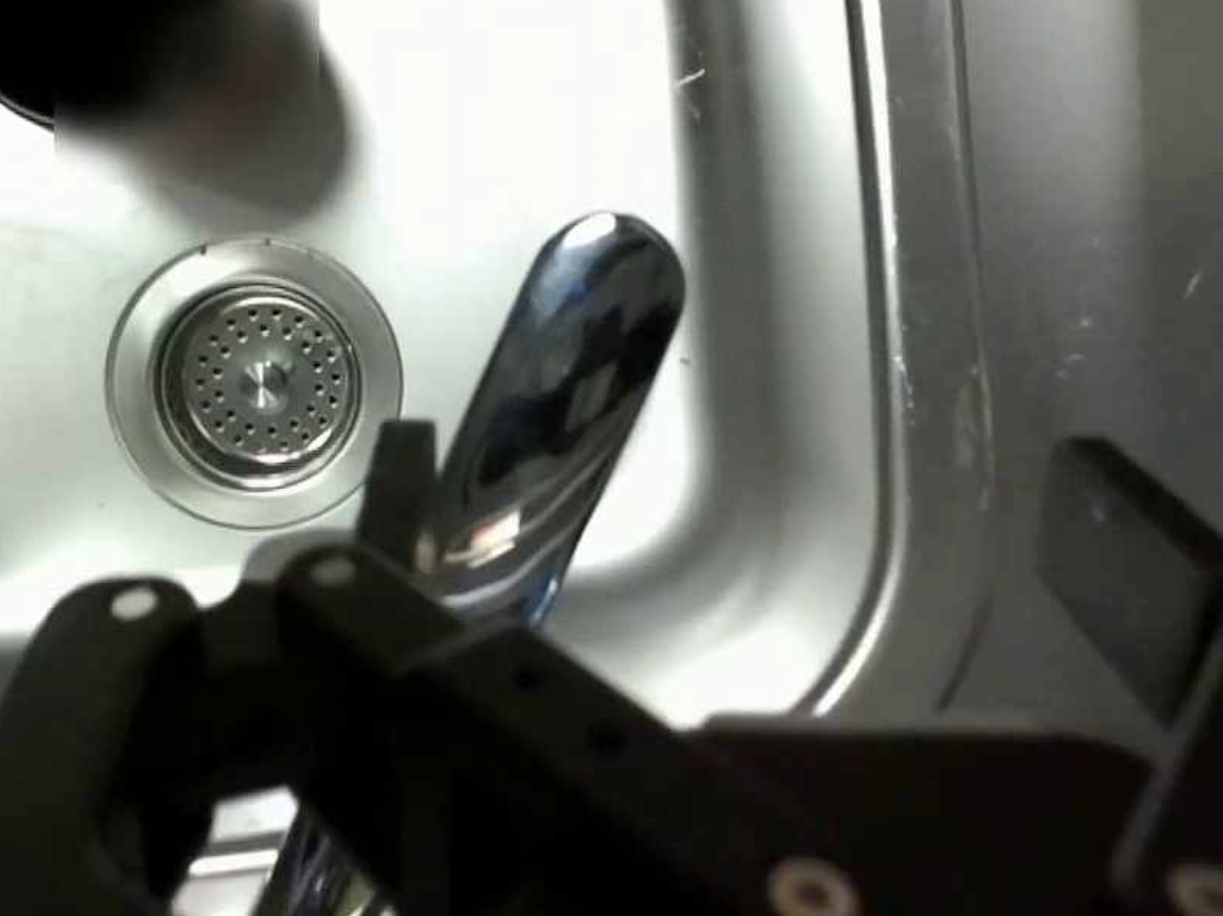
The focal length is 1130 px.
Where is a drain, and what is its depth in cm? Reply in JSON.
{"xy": [252, 370], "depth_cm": 46.7}
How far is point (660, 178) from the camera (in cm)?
45.7
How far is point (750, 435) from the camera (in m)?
0.446
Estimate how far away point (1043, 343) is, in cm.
32.8
